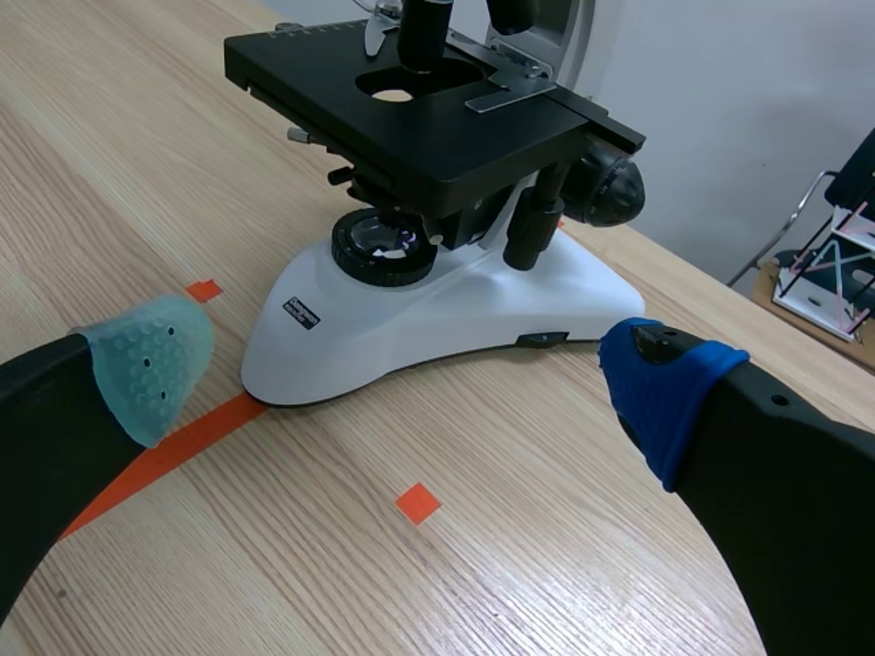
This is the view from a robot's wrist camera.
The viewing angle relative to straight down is 45 deg.
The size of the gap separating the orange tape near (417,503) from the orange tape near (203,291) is 19.7 cm.
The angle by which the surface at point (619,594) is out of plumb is 90 deg.
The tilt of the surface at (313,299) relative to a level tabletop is 25 deg.
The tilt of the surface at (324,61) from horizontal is 1 deg.
